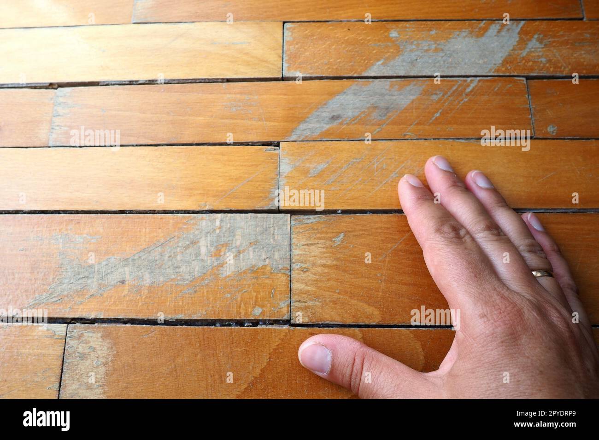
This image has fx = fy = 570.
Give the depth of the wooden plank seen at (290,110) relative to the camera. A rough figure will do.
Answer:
Along the camera's viewing axis, the wooden plank seen at (290,110) is 42 cm out.
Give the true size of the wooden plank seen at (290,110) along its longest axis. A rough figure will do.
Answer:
The overall length of the wooden plank seen at (290,110) works out to 35 cm.
